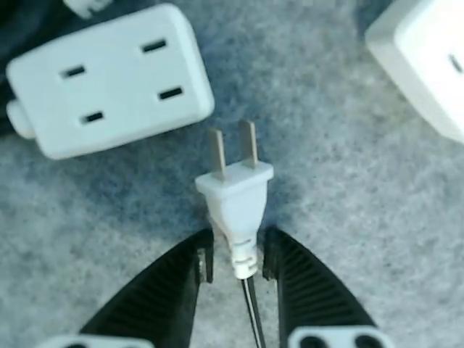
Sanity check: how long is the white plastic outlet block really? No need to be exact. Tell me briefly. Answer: Around 0.06 m long.
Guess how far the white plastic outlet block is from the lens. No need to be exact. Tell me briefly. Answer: 0.09 m.
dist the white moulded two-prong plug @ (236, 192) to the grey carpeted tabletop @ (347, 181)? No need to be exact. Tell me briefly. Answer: Best guess: 0.05 m.
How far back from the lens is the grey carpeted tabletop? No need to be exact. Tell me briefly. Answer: 0.13 m.
